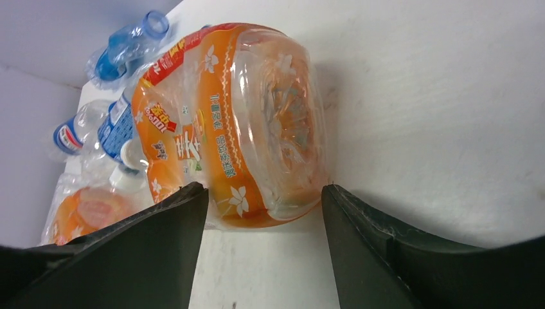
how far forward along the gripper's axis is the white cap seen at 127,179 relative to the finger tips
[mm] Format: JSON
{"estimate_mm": 76}
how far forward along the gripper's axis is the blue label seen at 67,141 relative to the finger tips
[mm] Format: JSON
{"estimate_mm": 192}
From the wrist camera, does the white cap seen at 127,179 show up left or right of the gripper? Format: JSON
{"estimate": "left"}
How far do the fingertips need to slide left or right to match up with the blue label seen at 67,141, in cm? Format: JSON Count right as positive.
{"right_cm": -29.3}
